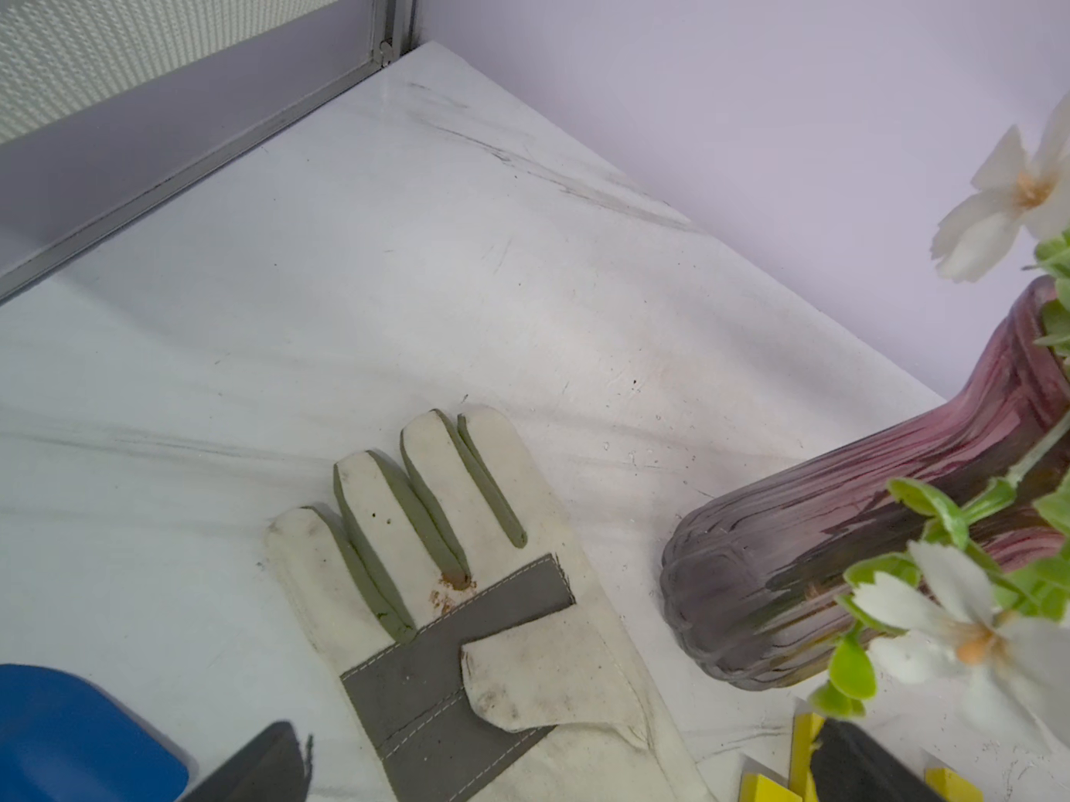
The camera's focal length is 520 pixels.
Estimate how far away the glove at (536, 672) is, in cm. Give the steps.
Physical span ≈ 13.5 cm
Opposite edges: (380, 757), (623, 626)
Span in pixels = √((623 - 380)² + (757 - 626)²) = 276 px
Distance from the camera = focal length × physical span / span in pixels = 520 × 13.5 / 276 = 25.4 cm
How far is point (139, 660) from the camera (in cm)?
21.4
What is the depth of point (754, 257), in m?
0.519
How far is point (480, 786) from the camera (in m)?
0.236
